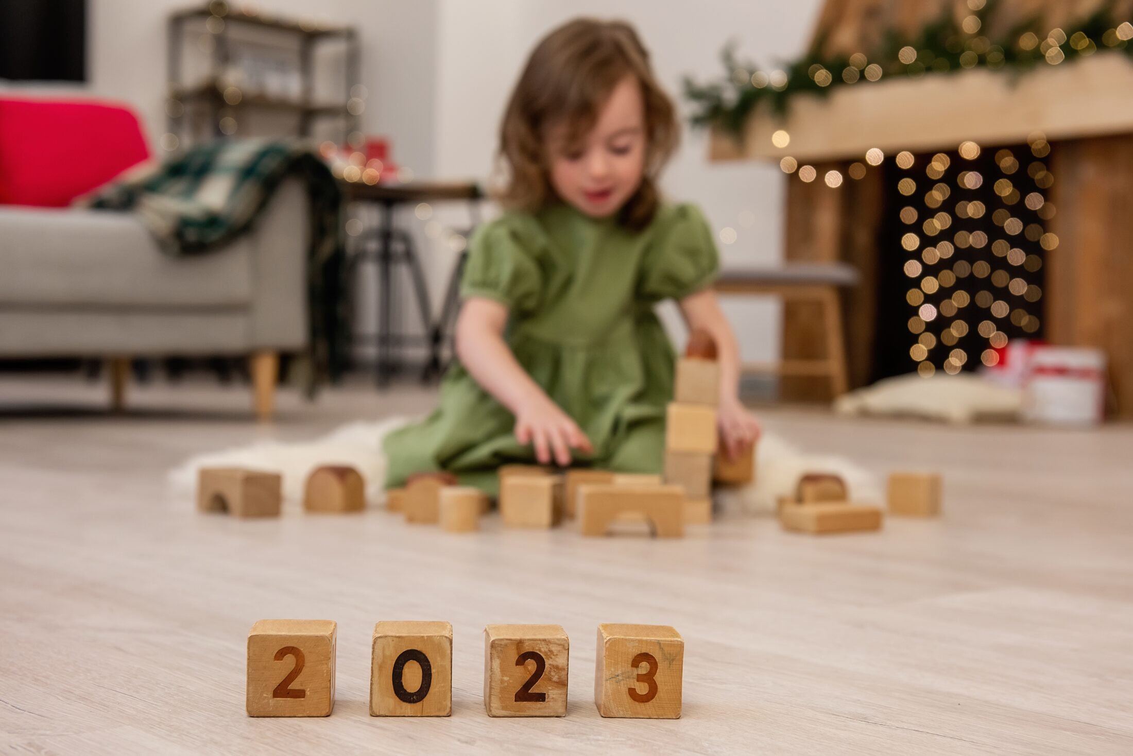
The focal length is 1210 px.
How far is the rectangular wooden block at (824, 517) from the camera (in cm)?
122.2
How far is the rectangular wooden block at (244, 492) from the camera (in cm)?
121.3
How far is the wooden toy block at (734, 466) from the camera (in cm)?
140.5
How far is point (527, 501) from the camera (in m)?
1.214
